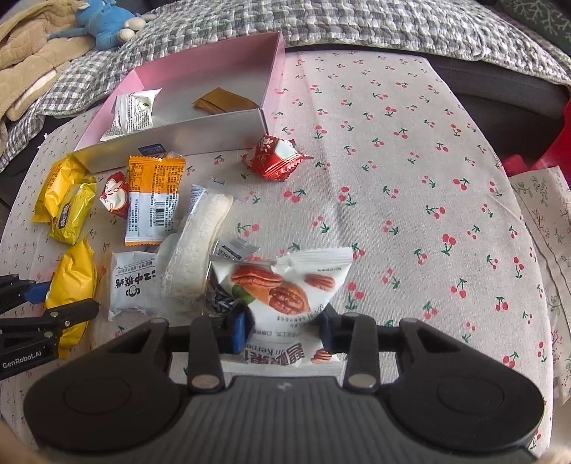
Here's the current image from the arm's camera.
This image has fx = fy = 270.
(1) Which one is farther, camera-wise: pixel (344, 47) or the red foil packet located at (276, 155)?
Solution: pixel (344, 47)
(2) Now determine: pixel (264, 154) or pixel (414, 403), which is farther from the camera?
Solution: pixel (264, 154)
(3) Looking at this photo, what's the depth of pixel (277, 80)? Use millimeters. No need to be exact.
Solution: 257
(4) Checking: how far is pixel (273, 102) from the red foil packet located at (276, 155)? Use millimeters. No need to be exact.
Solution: 98
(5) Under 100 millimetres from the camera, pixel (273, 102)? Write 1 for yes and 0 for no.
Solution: 0
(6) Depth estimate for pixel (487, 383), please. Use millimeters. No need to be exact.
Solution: 44
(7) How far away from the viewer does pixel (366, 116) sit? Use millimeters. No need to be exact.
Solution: 245
